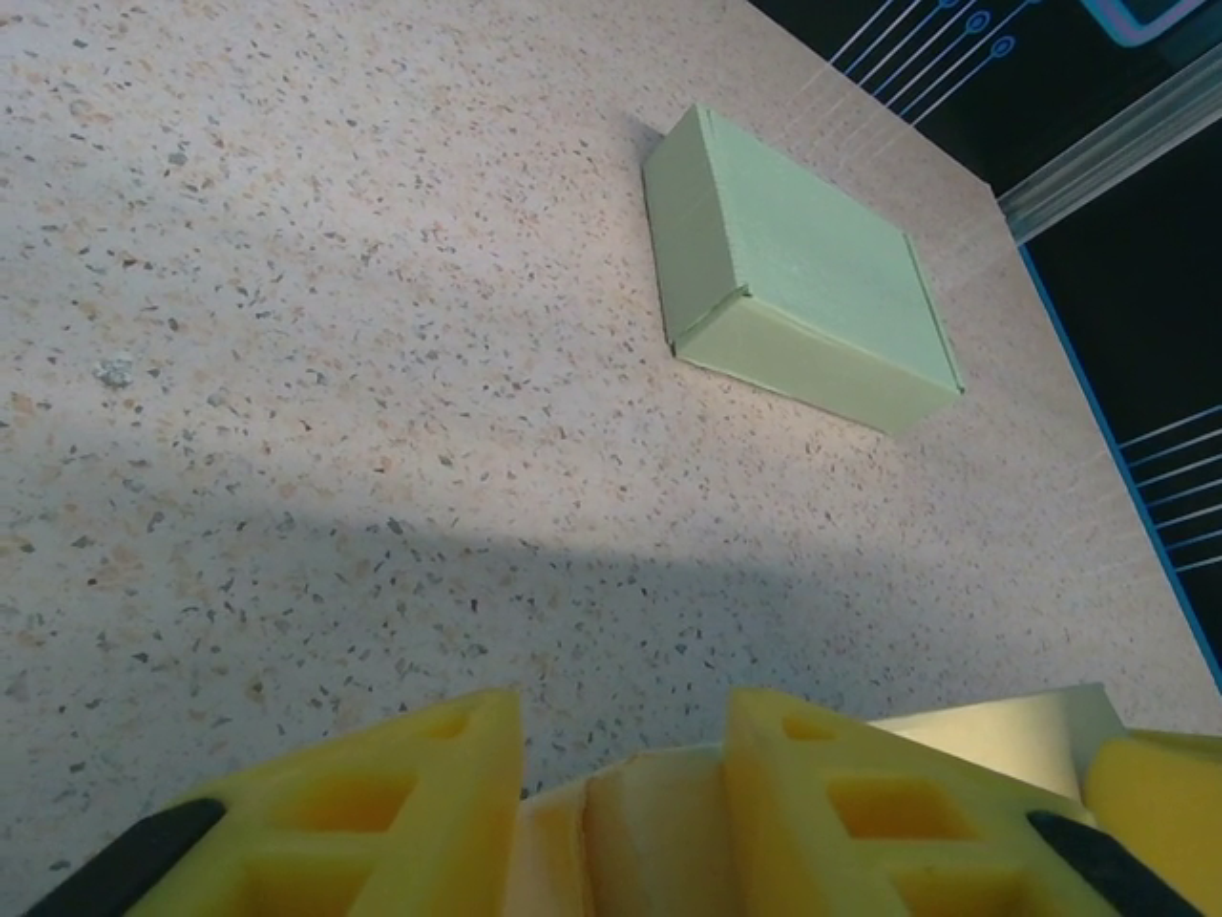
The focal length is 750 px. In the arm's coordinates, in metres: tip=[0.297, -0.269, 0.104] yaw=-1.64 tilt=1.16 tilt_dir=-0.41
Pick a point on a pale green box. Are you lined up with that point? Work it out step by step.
Pale green box: pixel (795, 295)
Where the gripper would land if lowered vertically: (621, 730)
Gap right in the picture ≈ 0.123 m
Gap up in the picture ≈ 0.190 m
Picture right, in the arm's axes = (cos(yaw), sin(yaw)) = (cos(-1.64), sin(-1.64)) = (-0.069, -0.998)
Picture up, in the arm's axes = (-sin(yaw), cos(yaw)) = (0.998, -0.069)
Move = gap right × picture right + gap up × picture up = 0.123 × (-0.069, -0.998) + 0.190 × (0.998, -0.069) = (0.181, -0.136) m
Goal = tip + move = (0.297, -0.269) + (0.181, -0.136) = (0.478, -0.405) m
Distance to move = √(0.181² + (-0.136)²) = 0.226 m
Lined up (within 0.02 m)? 0.226 ≥ 0.02, so no
